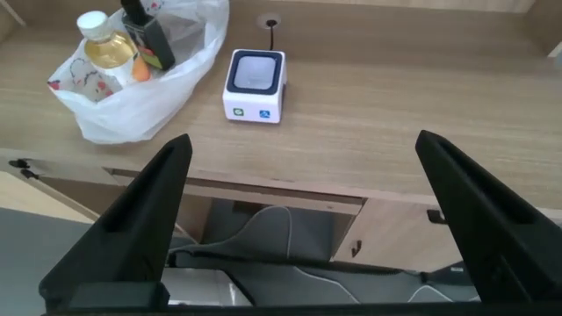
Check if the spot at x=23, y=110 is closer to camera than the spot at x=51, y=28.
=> yes
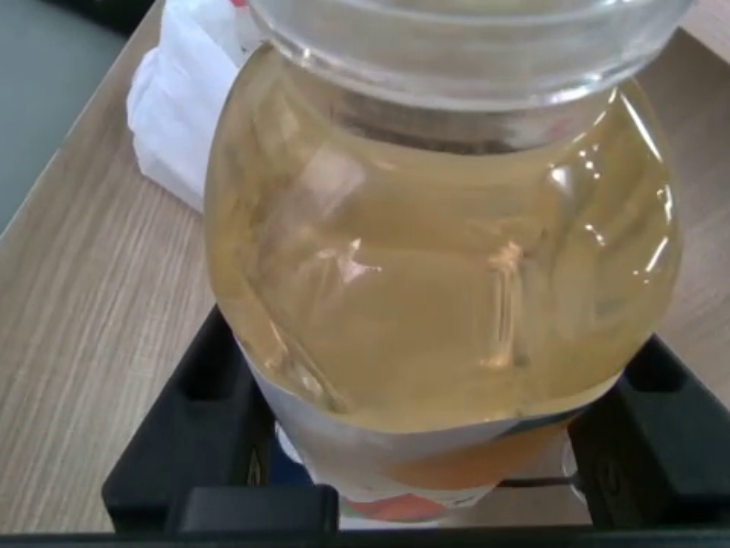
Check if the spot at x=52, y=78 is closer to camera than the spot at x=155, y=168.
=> no
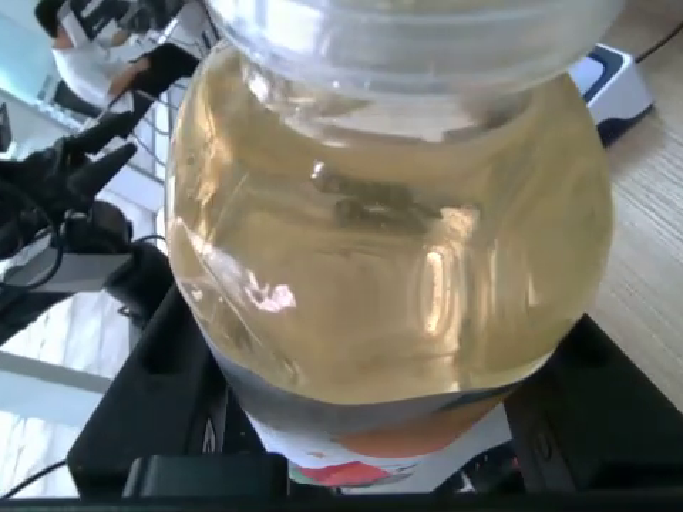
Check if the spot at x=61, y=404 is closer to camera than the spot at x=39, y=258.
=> no
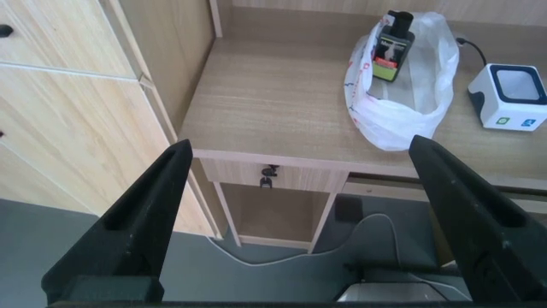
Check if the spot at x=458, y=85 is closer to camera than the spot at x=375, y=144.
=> no
